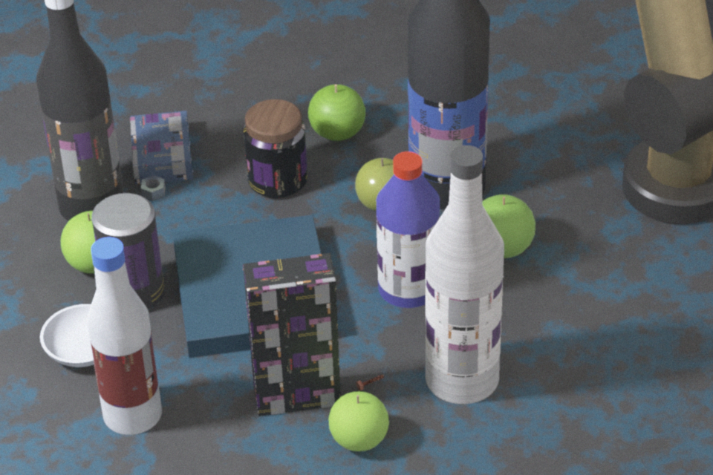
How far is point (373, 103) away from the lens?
2.324 meters

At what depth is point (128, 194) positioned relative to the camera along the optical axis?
202.8cm

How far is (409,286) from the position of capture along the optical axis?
204.5 centimetres

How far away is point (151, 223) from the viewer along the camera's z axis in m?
2.002

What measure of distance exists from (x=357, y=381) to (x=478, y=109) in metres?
0.340

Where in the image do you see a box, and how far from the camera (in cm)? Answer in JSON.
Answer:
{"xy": [161, 146], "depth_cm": 222.9}

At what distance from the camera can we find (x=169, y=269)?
6.952ft

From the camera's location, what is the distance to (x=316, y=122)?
224.4 cm

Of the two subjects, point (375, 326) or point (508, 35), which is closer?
point (375, 326)

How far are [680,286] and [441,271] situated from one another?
358 mm

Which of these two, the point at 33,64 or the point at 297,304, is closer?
the point at 297,304

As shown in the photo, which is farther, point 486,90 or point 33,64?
point 33,64

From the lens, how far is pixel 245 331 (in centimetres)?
200.9

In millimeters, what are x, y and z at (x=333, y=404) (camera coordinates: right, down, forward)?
(-24, 171, 1962)

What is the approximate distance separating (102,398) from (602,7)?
2.965 ft

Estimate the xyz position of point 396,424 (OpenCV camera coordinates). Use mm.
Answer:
(40, 189, 1945)

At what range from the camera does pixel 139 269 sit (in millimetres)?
2024

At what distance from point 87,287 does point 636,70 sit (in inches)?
28.99
